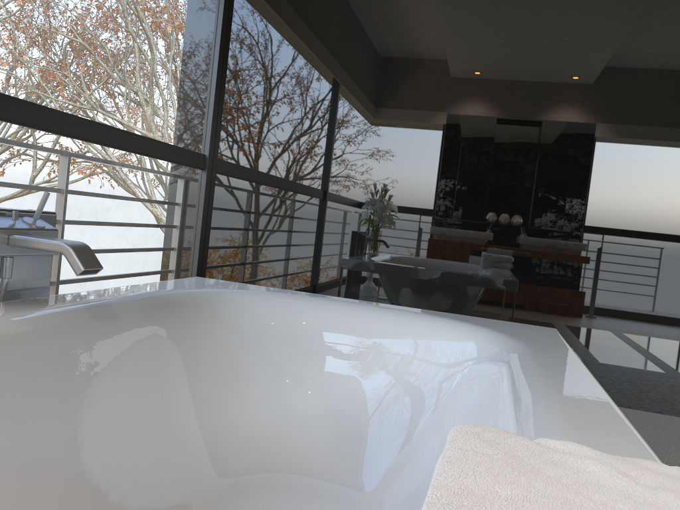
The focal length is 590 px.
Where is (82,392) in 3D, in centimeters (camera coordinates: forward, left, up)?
(132, 58, -32)

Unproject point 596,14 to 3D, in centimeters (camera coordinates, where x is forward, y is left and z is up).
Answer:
(300, -131, 120)

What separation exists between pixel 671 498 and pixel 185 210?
23.3 ft

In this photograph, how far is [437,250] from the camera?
3.21m

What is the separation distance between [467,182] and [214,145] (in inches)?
59.0

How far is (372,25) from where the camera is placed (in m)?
3.28

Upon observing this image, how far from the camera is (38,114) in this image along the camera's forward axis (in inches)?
85.7

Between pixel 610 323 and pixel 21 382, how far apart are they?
273 cm

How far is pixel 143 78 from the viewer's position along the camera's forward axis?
57.0 ft

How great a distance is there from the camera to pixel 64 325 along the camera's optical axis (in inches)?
51.8

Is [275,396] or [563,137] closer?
[275,396]

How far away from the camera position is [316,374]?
192cm

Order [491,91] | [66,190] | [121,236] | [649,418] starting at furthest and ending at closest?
[66,190] → [121,236] → [491,91] → [649,418]

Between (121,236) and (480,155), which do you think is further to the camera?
(121,236)

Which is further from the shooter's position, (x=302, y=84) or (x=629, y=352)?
(x=302, y=84)

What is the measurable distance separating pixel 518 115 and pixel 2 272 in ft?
8.39

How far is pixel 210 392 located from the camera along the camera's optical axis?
1767mm

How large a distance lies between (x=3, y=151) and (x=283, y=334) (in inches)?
620

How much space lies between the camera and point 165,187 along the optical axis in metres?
19.0

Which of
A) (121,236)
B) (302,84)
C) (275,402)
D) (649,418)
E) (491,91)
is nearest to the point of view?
(275,402)

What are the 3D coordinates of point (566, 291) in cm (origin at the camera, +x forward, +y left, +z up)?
(306, -117, -22)

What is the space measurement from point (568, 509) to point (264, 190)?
10.6 feet

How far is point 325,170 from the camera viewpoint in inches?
132
